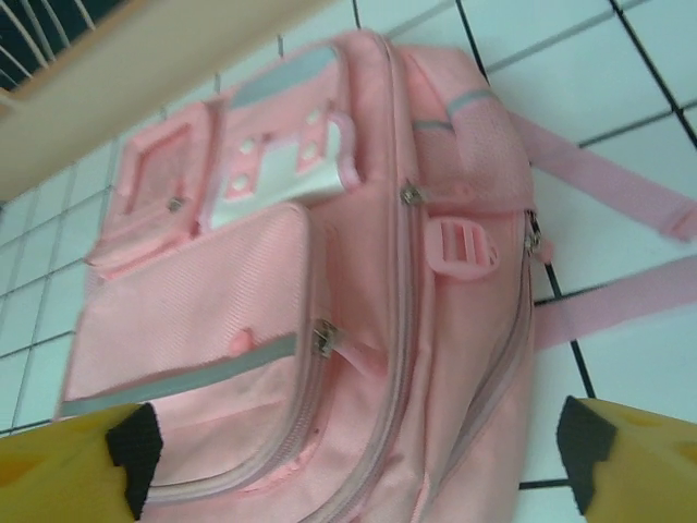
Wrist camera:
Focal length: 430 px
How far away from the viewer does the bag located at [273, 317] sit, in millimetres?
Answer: 209
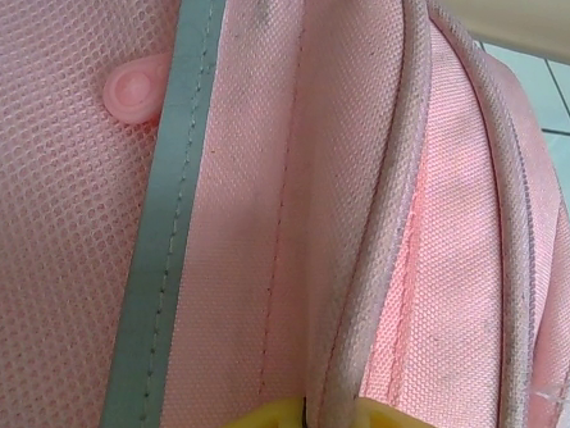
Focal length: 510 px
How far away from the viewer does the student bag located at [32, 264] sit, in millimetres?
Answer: 112
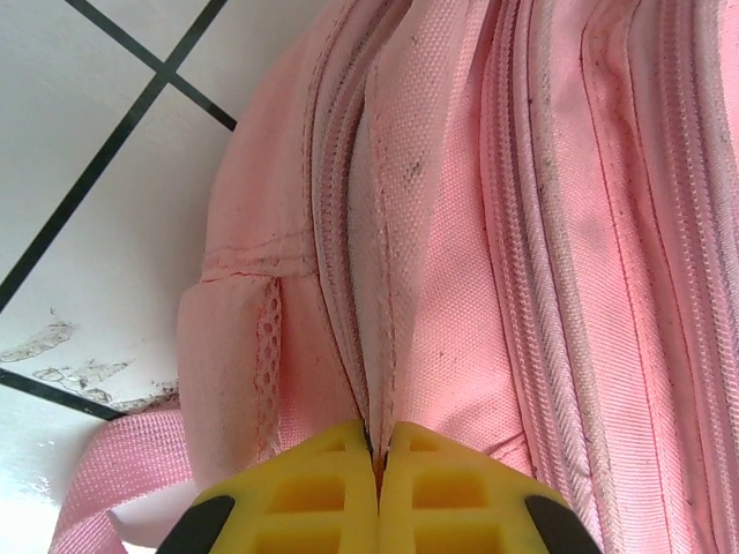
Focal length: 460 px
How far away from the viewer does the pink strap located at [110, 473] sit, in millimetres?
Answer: 136
